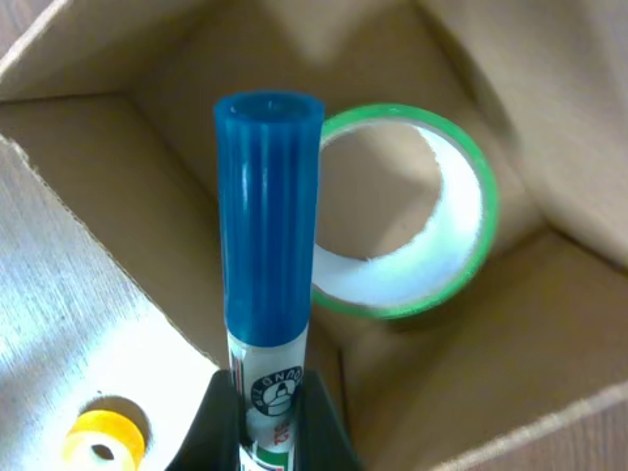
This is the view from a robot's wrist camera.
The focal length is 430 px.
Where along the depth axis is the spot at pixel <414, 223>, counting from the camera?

223mm

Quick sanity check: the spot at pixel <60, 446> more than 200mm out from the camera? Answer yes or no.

yes

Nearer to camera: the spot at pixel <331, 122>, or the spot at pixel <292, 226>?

the spot at pixel <292, 226>

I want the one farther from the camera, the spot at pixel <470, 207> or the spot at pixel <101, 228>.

the spot at pixel <470, 207>

